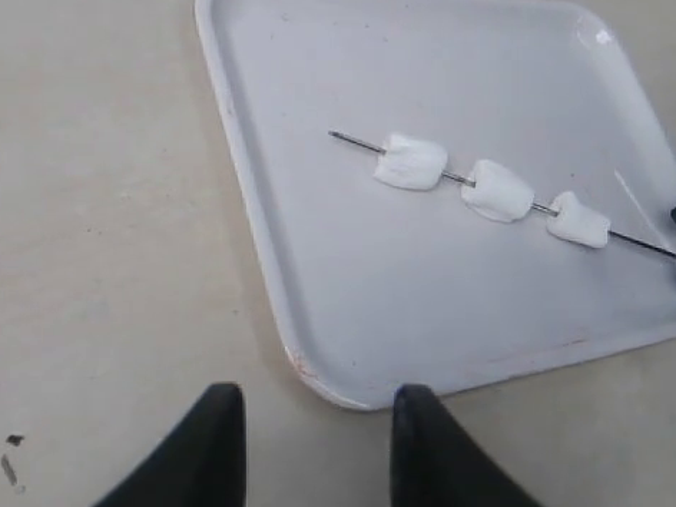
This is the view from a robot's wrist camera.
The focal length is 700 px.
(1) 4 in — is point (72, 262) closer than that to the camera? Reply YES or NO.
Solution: NO
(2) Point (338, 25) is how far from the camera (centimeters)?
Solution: 32.8 cm
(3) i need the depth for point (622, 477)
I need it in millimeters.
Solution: 295 mm
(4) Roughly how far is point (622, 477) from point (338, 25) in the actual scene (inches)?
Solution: 9.1 in
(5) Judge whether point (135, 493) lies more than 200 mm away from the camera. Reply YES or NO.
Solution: NO
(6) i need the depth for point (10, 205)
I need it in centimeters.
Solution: 22.7 cm
